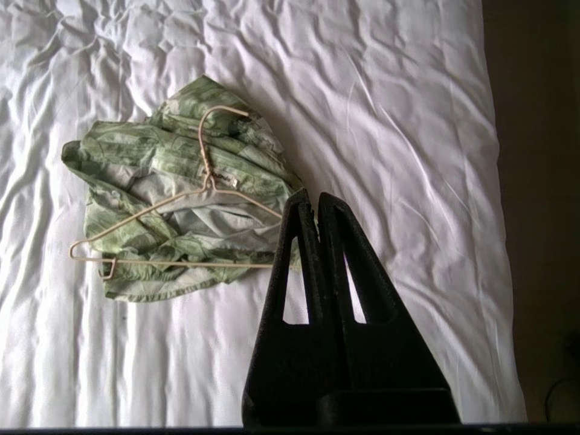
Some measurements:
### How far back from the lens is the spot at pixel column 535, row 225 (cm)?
about 117.1 cm

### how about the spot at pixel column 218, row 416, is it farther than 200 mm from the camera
yep

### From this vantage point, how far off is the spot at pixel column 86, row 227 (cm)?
about 54.0 cm

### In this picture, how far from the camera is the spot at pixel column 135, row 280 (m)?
about 0.559 m

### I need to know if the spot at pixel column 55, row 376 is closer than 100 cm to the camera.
yep

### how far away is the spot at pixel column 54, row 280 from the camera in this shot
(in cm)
about 55.9 cm

